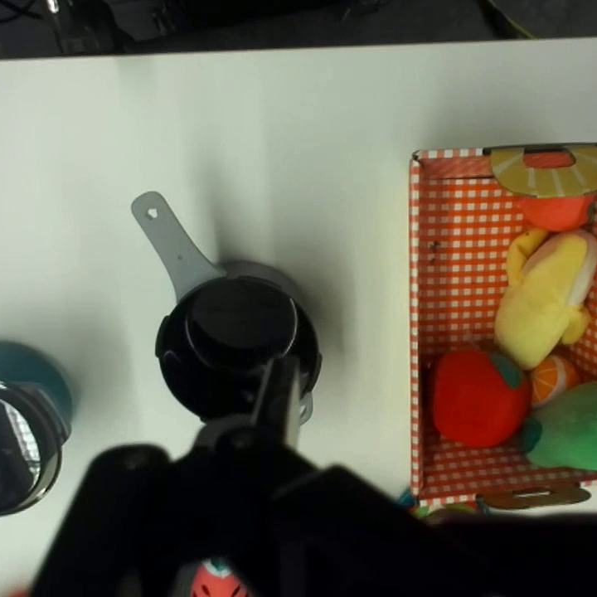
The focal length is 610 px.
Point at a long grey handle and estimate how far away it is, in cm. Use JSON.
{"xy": [191, 270], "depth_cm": 42.1}
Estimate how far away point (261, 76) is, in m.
0.462
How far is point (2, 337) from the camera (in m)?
0.491
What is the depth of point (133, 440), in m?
0.529
